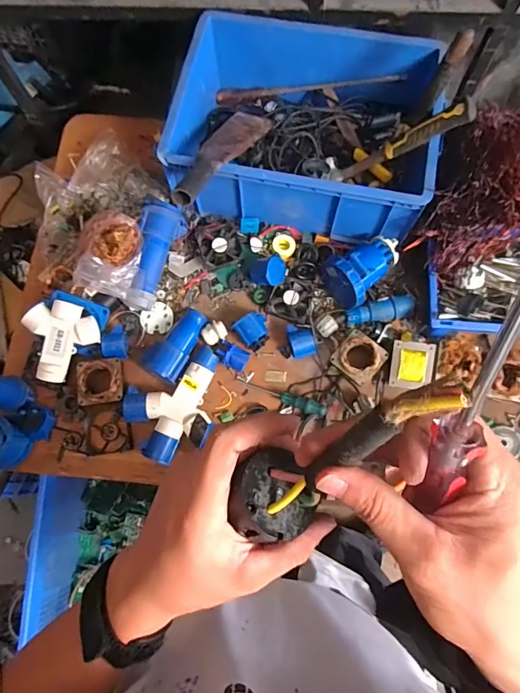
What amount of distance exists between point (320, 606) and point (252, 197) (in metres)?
0.707

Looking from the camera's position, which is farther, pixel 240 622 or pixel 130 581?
pixel 240 622

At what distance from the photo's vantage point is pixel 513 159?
2.356 ft

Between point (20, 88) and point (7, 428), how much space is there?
91.0 cm

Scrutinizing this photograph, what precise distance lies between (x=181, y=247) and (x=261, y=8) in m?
0.506

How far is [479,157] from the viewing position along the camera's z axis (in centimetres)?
72.0

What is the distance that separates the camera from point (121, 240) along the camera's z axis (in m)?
0.781

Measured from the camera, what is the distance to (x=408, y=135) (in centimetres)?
75.1

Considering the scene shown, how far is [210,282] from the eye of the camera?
2.897 feet

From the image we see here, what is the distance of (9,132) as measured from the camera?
4.481 ft

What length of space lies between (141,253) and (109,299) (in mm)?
122

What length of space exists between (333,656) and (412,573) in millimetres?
227

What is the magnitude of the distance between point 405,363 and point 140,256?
52.3 cm

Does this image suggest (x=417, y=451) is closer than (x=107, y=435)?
Yes

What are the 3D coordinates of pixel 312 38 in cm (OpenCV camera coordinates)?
(10.8, -63.9, 89.5)

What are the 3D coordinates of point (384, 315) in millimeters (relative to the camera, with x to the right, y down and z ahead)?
(236, -59, 820)

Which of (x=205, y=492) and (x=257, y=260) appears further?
(x=257, y=260)

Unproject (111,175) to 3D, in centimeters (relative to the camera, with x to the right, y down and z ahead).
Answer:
(-33.1, -38.1, 95.7)

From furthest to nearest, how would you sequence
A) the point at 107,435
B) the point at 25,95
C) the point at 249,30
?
the point at 25,95 → the point at 249,30 → the point at 107,435

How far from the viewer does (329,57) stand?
91.3cm

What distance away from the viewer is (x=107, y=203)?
0.928 m

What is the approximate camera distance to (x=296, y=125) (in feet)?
2.963

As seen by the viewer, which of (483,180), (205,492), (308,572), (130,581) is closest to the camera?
(205,492)
